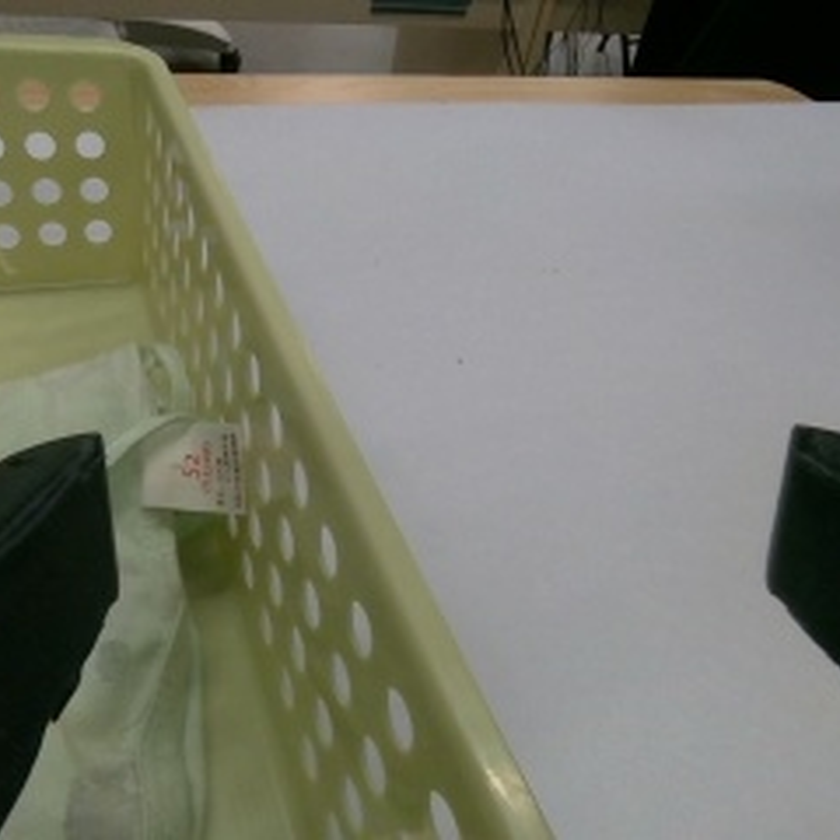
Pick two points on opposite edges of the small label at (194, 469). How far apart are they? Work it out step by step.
Actual size ≈ 1.9 cm
Edges: (194, 425), (194, 509)
Apparent size = 509 - 425 = 84 px
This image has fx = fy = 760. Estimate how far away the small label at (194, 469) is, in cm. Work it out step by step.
Depth = focal length · actual size / apparent size = 760 · 1.9 / 84 = 17.2 cm
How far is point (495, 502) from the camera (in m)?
0.234
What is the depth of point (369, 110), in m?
0.430
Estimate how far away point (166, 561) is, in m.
0.171
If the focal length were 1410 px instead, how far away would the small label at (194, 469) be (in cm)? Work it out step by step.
Depth = focal length · actual size / apparent size = 1410 · 1.9 / 84 = 31.9 cm
